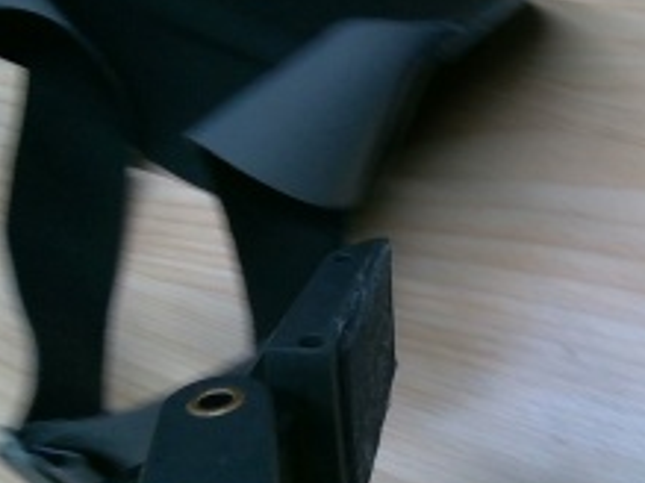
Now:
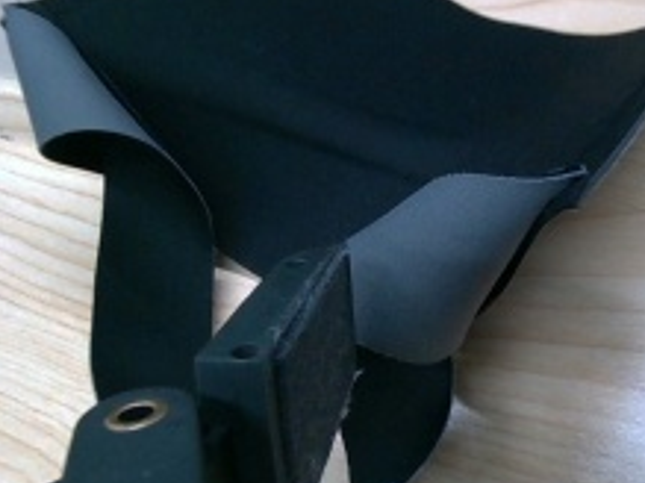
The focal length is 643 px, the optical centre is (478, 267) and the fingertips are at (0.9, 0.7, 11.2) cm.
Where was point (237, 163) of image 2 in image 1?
[156, 73]
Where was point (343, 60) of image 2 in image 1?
out of view
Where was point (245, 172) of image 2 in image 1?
[164, 82]
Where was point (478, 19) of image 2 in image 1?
out of view
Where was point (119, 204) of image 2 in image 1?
[40, 97]
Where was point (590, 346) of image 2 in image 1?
[481, 236]
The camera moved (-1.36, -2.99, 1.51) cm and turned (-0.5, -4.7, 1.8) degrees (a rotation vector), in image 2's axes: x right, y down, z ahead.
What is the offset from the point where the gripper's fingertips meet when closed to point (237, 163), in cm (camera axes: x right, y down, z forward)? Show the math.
In image 1: (156, 73)
Lens distortion: small
Corrected for the turn = (156, 73) rotated by (0.5, 4.7, -1.8) degrees = (213, 83)
Shift in y = 83 - 163 = -80 px
Pixels from centre = 83 - 267 = -184 px
Depth = (focal length * move down - pixels from centre * move ahead) / shift = (643 * (-2.99) - (-184) * 1.51) / (-80) = (-1922.57 - (-277.84)) / (-80) = -1644.73 / (-80) = 20.6 cm
Right of the camera = (x - centre x) * depth / focal length = (237 - 478) * 20.6 / 643 = -7.7 cm
Down from the camera = (y - centre y) * depth / focal length = (163 - 267) * 20.6 / 643 = -3.3 cm
From the fingertips = (right, down, depth) - fingertips = (-7.7, -3.3, 20.6) - (0.9, 0.7, 11.2) = (-8.6, -4.0, 9.4) cm
Is that point where the fingertips would close? no
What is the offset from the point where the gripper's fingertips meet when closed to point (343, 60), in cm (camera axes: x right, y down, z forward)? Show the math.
In image 1: out of view, so can't triangulate
Estimated depth: about 22.1 cm
Right of the camera = (x - centre x) * depth / focal length = (343 - 478) * 22.1 / 643 = -4.6 cm
Down from the camera = (y - centre y) * depth / focal length = (60 - 267) * 22.1 / 643 = -7.1 cm
From the fingertips = (right, down, depth) - fingertips = (-4.6, -7.1, 22.1) - (0.9, 0.7, 11.2) = (-5.5, -7.8, 10.9) cm
Is that point where the fingertips would close? no
